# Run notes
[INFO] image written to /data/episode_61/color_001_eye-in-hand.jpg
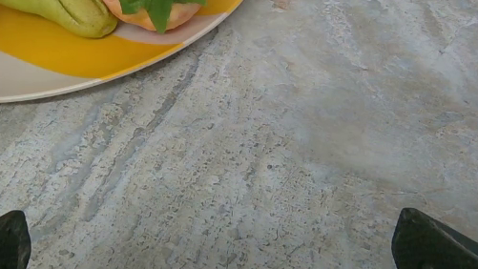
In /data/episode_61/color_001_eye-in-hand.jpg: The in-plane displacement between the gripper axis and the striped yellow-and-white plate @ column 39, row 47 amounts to 9 cm left and 1 cm up.
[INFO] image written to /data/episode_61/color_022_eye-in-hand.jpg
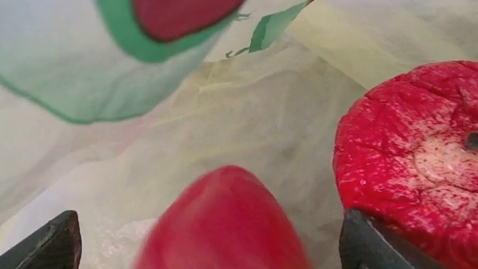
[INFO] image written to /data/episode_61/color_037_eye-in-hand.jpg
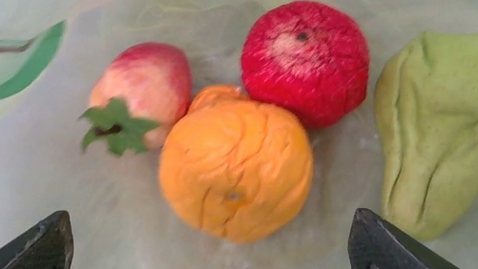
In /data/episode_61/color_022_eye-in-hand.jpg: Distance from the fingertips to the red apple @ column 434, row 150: 6 cm.
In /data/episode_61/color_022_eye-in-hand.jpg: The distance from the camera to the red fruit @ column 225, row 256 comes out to 11 cm.
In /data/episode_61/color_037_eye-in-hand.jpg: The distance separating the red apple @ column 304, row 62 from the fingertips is 10 cm.
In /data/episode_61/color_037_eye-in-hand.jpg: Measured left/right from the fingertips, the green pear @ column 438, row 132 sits 9 cm right.
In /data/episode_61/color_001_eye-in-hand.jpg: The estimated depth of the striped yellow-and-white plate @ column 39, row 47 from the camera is 19 cm.
